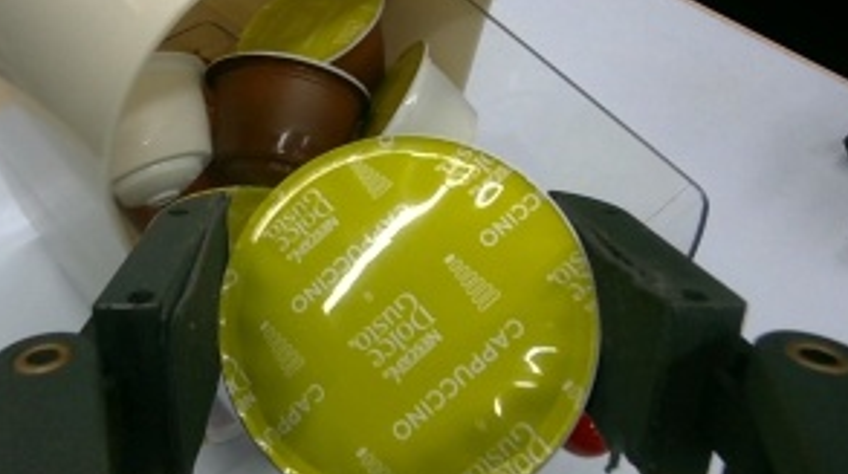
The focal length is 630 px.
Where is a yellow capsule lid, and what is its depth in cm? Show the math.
Location: (409, 310)
Endpoints: (221, 328), (597, 328)
Apparent size = 597 − 221 = 376 px
Physical size ≈ 5.1 cm
Distance = focal length × physical size ÷ apparent size = 630 × 5.1 ÷ 376 = 8.5 cm
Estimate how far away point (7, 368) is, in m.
0.064
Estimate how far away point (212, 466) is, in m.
0.256
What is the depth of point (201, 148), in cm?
17.8
